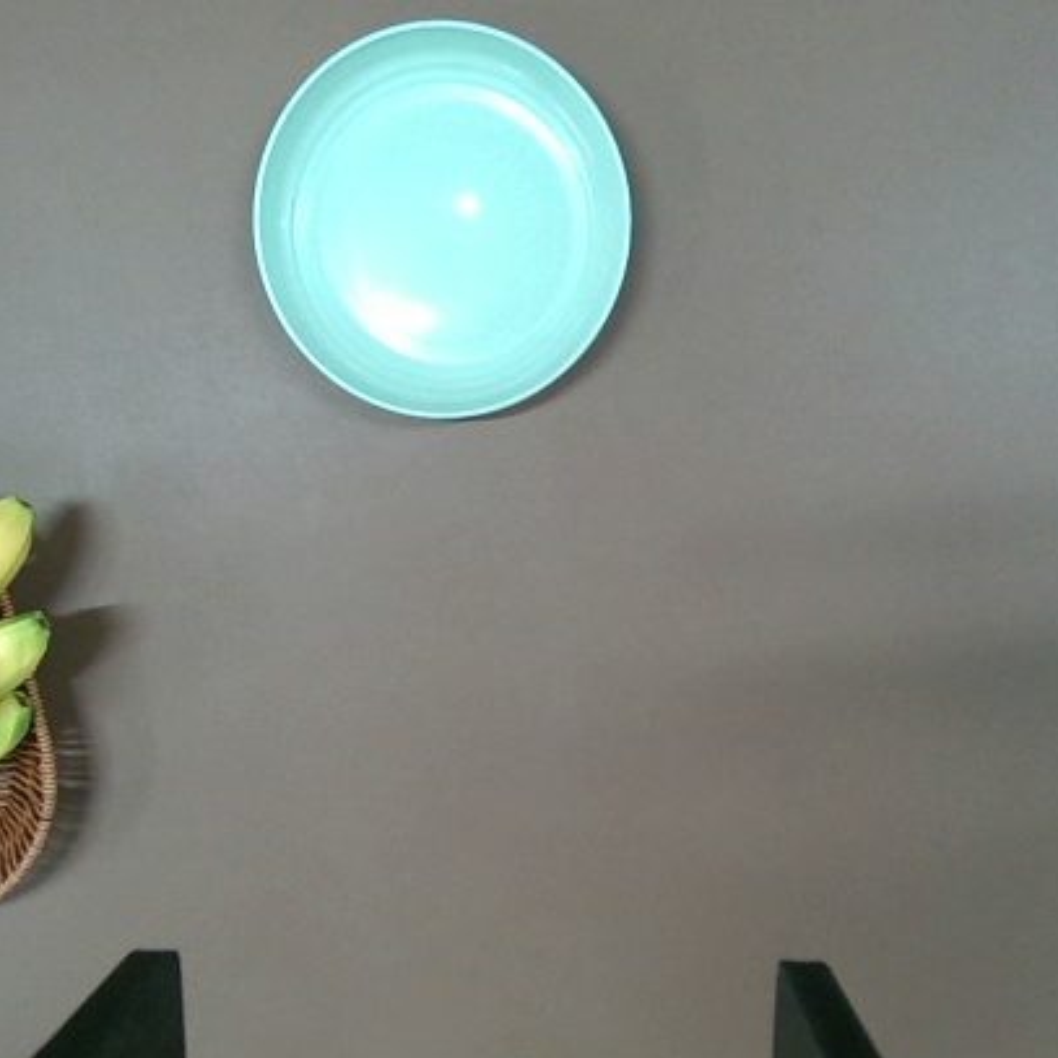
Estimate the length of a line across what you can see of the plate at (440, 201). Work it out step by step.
Physical size ≈ 19.7 cm
Edges: (256, 219), (630, 219)
Size in the image = 630 - 256 = 374 px
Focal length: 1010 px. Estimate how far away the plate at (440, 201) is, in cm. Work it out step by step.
Depth = focal length * physical size / size in the image = 1010 * 19.7 / 374 = 53.2 cm
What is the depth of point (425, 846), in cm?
61.5
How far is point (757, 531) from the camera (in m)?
0.573
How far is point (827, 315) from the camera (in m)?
0.550
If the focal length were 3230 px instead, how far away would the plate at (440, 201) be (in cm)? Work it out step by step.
Depth = focal length * physical size / size in the image = 3230 * 19.7 / 374 = 170.1 cm
